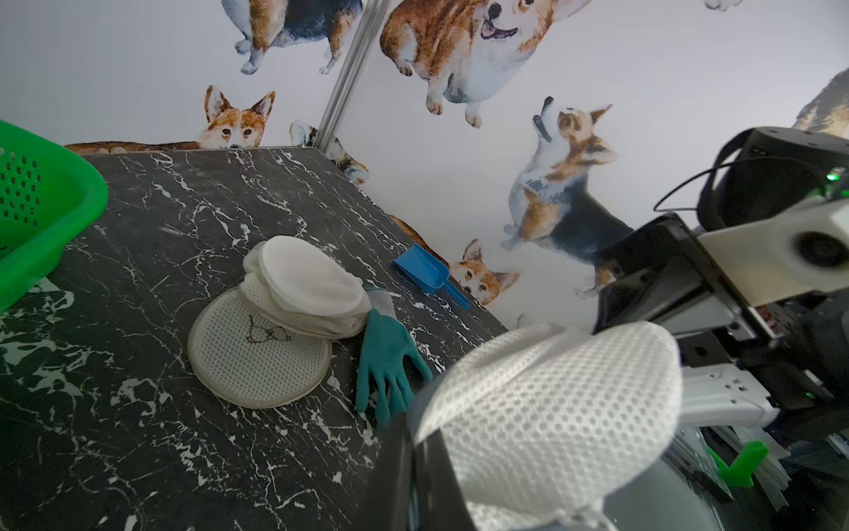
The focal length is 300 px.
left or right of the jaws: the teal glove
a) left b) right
a) left
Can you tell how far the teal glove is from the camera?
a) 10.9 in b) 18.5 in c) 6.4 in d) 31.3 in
b) 18.5 in
